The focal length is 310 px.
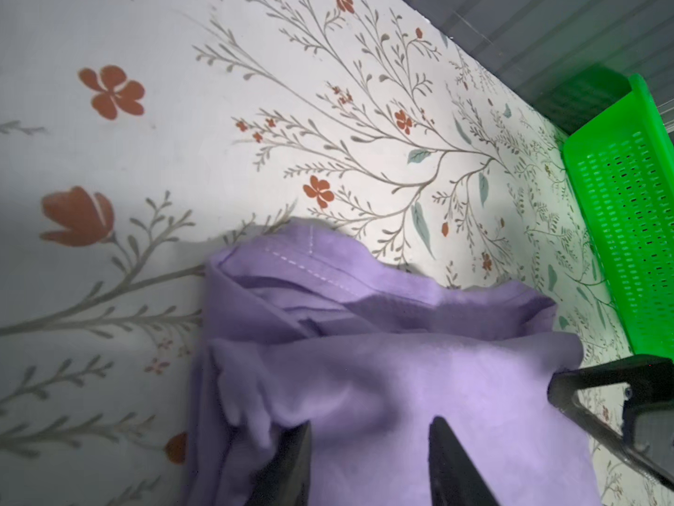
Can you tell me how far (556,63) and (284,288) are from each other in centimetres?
44.7

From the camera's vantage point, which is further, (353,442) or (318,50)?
(318,50)

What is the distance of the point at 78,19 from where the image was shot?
10.5 centimetres

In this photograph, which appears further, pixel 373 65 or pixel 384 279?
pixel 373 65

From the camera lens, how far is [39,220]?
0.288 ft

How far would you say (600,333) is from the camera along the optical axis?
31.9cm

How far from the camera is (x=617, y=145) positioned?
1.118 feet

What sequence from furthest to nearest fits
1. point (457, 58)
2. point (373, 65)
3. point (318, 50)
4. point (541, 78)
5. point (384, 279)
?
point (541, 78) > point (457, 58) > point (373, 65) > point (318, 50) > point (384, 279)

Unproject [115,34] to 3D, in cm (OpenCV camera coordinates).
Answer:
(-7.1, -6.6, 11.0)

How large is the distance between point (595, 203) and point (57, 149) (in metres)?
0.496

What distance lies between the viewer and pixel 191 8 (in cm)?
12.9

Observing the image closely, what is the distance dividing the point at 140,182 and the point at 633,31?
0.511 meters

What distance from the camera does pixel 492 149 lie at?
27.0 cm

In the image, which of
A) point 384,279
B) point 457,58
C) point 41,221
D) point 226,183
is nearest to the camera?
point 41,221

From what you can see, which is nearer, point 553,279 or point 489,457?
point 489,457

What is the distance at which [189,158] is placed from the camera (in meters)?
0.114

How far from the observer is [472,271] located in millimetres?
200

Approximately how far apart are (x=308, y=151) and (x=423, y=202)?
0.079m

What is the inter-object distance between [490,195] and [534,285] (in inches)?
3.23

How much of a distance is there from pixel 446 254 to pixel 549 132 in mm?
334

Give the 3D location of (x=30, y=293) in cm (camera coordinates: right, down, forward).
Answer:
(-7.3, 0.9, 8.3)

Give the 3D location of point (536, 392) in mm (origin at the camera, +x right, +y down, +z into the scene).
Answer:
(109, 71, 160)

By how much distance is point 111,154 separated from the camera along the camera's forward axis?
101 mm
